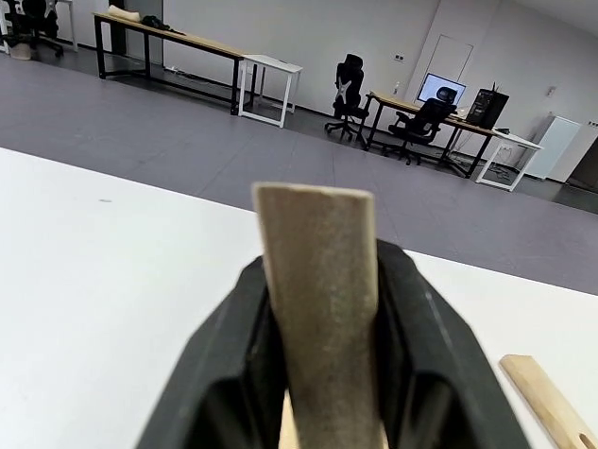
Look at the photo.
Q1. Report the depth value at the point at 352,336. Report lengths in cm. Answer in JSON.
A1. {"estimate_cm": 6.1}

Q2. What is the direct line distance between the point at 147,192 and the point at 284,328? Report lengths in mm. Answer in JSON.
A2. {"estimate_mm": 488}

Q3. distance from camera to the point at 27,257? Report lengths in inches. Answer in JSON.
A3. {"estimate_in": 12.7}

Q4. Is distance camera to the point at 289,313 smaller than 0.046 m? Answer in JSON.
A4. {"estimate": false}

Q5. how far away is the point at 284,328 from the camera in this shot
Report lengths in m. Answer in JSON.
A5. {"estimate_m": 0.062}

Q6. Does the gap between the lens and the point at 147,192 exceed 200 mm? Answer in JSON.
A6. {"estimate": true}

